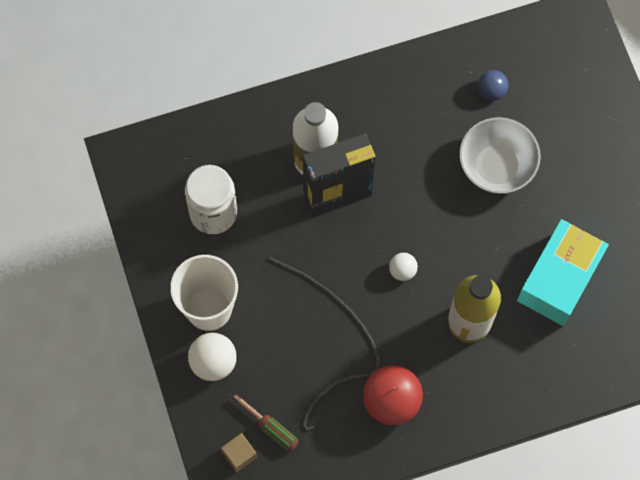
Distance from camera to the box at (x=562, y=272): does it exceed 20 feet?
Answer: no
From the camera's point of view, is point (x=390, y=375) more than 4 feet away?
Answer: yes
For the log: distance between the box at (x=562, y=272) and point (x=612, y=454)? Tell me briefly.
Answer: Going straight from the box at (x=562, y=272) to point (x=612, y=454) covers 2.5 feet.
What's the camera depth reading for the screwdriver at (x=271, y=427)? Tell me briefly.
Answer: From the viewpoint of this photo, the screwdriver at (x=271, y=427) is 7.8 feet away.
